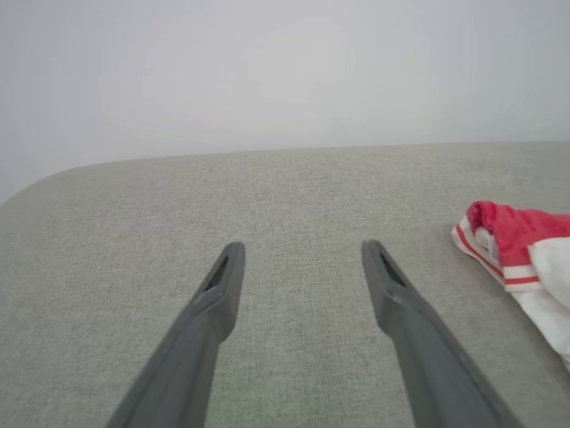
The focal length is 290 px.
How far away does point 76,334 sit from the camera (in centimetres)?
19.5

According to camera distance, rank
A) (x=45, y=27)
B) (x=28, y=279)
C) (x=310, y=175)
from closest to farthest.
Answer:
(x=28, y=279), (x=310, y=175), (x=45, y=27)

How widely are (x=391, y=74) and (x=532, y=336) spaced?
18.87 inches

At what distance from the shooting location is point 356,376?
0.16m

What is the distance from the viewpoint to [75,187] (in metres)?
0.36

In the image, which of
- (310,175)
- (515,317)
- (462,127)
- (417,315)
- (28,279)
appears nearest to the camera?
(417,315)

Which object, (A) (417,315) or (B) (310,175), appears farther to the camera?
(B) (310,175)

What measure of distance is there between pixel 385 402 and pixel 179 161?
0.35m

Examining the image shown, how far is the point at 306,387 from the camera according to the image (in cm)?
15.7

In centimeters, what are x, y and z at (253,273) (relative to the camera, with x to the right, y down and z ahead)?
(-2.3, 4.2, 21.7)

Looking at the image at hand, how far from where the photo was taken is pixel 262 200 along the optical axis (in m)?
0.29

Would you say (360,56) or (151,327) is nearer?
(151,327)

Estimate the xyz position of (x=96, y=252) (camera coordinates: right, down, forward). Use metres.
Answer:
(-0.156, 0.032, 0.254)

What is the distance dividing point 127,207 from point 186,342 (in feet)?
0.91

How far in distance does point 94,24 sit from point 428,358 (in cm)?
58.1

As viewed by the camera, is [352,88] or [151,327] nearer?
[151,327]

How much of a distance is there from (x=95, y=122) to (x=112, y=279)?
0.42 meters

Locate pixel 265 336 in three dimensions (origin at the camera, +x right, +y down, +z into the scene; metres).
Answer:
(-0.012, 0.073, 0.180)

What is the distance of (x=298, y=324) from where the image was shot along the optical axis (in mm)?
183

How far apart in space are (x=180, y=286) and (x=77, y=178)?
0.877 feet

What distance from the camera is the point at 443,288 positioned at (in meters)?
0.19

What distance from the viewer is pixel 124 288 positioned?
0.719ft

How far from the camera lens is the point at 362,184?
302 mm
